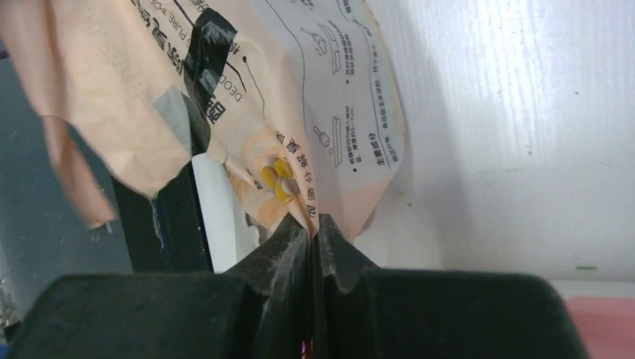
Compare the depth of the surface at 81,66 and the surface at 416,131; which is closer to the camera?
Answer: The surface at 81,66, by the look of it.
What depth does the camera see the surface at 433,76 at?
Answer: It's 8.8 inches away.
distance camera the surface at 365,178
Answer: Depth: 7.0 inches.
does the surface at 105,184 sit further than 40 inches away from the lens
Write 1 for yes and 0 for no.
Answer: 0
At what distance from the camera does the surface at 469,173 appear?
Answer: Around 8.9 inches.
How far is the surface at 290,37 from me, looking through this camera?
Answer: Somewhere near 6.0 inches.
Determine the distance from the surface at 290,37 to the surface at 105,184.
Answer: Around 14.8 inches.
